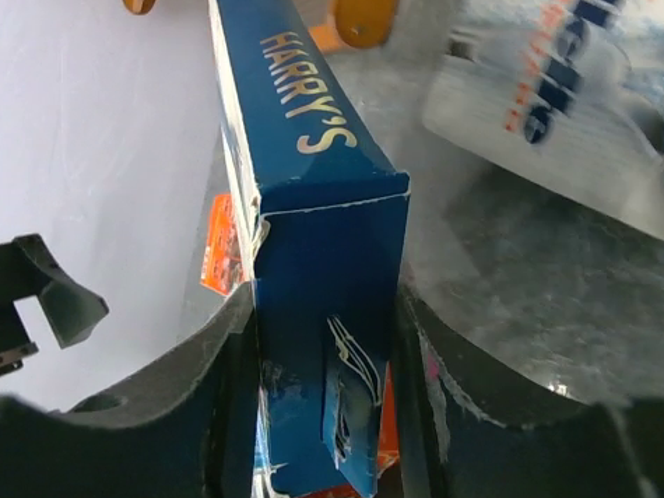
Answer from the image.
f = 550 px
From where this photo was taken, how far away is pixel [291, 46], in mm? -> 169 mm.
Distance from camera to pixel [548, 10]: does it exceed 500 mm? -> No.
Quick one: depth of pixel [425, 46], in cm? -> 31.2 cm.
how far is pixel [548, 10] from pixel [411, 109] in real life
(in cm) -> 12.7 cm.
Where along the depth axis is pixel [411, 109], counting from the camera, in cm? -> 31.6 cm.
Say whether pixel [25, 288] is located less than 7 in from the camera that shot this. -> No.
